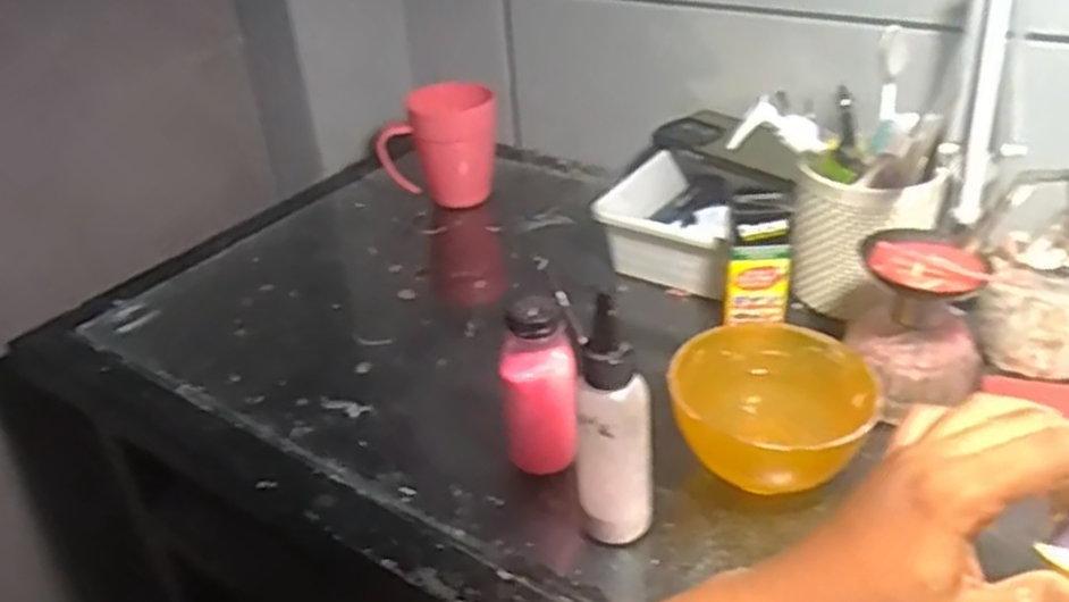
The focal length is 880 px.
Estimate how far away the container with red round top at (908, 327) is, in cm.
52.5
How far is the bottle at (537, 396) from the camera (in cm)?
50.2
